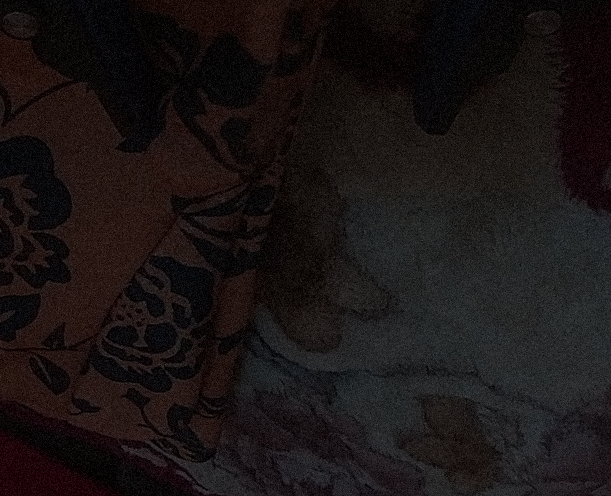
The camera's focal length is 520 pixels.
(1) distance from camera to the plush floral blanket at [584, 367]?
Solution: I'd say 0.14 metres.
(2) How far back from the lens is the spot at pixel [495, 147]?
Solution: About 0.12 metres from the camera.
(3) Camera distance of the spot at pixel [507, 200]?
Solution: I'd estimate 0.12 metres.
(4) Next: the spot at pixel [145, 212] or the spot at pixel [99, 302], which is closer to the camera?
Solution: It's the spot at pixel [145, 212].
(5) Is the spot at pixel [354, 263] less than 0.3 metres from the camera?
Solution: yes
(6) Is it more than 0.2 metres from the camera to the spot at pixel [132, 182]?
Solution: no
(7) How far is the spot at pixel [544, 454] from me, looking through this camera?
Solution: About 0.16 metres from the camera.
